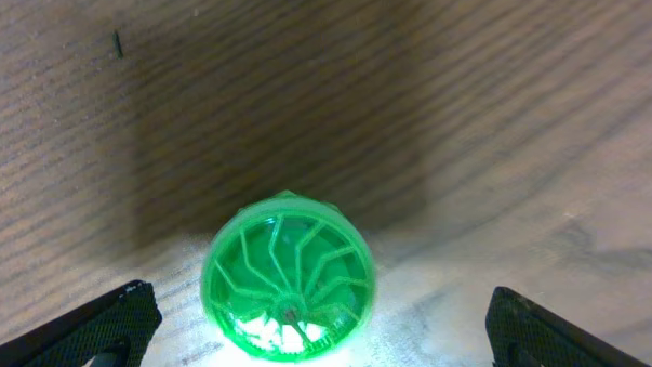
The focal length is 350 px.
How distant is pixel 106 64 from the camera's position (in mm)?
112

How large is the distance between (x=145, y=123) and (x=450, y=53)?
0.346 feet

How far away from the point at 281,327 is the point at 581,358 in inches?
2.66

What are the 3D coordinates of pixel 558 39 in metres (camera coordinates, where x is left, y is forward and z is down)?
(-0.081, 0.123, -0.050)

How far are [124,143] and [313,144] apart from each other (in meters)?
0.06

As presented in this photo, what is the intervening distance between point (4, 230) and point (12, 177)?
1.9 centimetres

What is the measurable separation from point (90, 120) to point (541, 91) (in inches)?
6.09

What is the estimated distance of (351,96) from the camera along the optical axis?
0.12 m

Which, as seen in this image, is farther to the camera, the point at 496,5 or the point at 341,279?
the point at 496,5

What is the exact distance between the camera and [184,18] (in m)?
0.11

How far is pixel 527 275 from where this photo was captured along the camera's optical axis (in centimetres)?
13.2

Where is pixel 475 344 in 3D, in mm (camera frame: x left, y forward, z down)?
(-57, 134, 61)

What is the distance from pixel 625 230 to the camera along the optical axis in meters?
0.13

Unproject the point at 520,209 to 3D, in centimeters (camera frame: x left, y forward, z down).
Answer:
(-7.1, 12.9, 0.9)

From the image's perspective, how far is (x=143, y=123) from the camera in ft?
0.38

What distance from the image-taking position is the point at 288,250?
97 mm

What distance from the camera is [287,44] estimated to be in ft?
0.38

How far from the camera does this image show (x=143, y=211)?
0.12m

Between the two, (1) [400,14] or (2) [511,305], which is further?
(1) [400,14]
